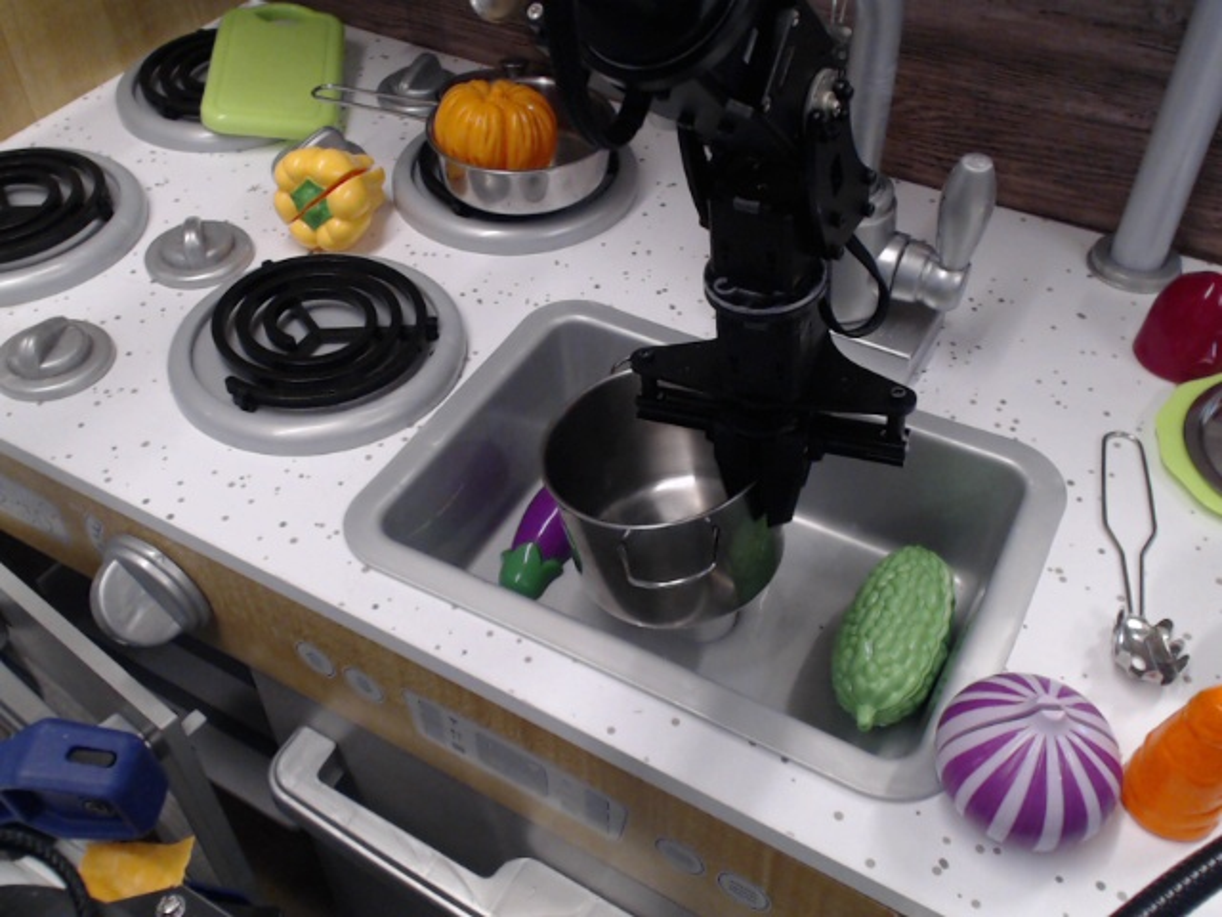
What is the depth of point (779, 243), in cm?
35.1
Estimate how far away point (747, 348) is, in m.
0.389
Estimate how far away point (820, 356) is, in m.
0.414
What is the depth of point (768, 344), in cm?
38.4
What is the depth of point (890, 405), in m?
0.394
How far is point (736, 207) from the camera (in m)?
0.350
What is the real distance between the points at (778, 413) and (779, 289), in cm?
7.0
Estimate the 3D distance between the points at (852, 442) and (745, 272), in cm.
8.2
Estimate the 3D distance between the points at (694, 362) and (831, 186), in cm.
9.7
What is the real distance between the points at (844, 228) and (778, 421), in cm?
8.2
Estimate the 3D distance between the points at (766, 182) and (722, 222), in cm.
1.8
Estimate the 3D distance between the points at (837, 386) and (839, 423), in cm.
1.8
